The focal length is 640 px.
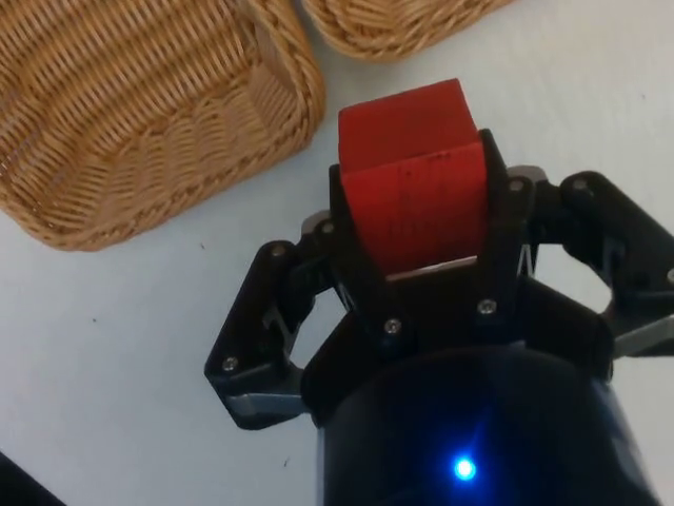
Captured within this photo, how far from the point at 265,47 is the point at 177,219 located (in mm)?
148

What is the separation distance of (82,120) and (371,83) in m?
0.17

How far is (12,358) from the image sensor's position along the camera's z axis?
1.695 feet

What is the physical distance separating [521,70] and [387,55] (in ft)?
0.37

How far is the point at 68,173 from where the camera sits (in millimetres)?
392

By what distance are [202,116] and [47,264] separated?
174 millimetres

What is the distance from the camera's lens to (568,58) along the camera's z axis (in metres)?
0.38

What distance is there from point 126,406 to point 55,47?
0.31m

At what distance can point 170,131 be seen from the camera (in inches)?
15.19

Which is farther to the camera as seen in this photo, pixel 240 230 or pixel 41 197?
pixel 240 230

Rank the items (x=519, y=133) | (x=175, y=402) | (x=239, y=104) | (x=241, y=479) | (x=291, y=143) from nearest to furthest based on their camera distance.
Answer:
(x=291, y=143) → (x=239, y=104) → (x=519, y=133) → (x=175, y=402) → (x=241, y=479)

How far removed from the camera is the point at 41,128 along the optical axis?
1.259 ft

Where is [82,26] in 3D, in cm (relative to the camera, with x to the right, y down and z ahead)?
(-14.1, -13.1, 35.5)

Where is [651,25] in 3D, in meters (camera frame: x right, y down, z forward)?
(0.176, -0.135, 0.364)

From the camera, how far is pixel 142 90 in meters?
0.38

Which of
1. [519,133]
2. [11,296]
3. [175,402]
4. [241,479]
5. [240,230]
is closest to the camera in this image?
[519,133]

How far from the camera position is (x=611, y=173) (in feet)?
1.37

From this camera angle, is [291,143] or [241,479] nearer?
[291,143]

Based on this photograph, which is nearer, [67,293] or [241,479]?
[67,293]

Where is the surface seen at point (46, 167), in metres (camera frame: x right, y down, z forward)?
(-0.173, -0.058, 0.383)

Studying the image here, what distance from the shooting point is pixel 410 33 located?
30.4cm

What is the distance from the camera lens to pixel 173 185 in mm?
360

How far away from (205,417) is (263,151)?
0.30 meters
